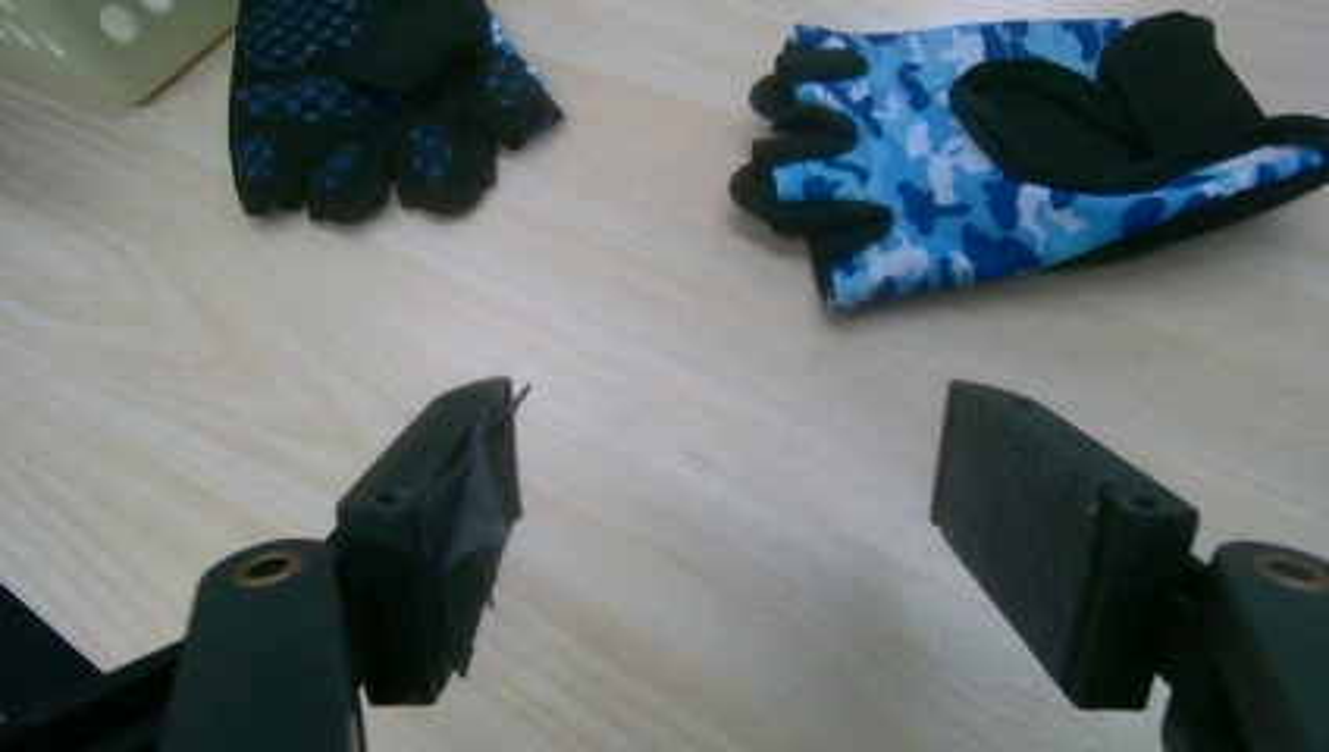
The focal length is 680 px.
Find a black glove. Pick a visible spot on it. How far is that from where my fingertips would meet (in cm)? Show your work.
Where the fingertips would meet: pixel (717, 415), depth ≈ 11.2 cm
Black glove: pixel (368, 101), depth ≈ 19.5 cm
Forward = object depth - fingertip depth = 19.5 - 11.2 = 8.3 cm
Right of the fingertips ≈ -9.4 cm
Down from the fingertips ≈ -8.6 cm
Total distance = sqrt(forward^2 + right^2 + down^2) = sqrt(8.3^2 + (-9.4)^2 + (-8.6)^2) = 15.2 cm
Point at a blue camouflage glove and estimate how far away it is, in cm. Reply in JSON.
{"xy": [1004, 148], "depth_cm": 15.4}
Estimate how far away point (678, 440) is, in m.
0.144
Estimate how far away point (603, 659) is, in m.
0.124
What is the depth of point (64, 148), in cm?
21.1
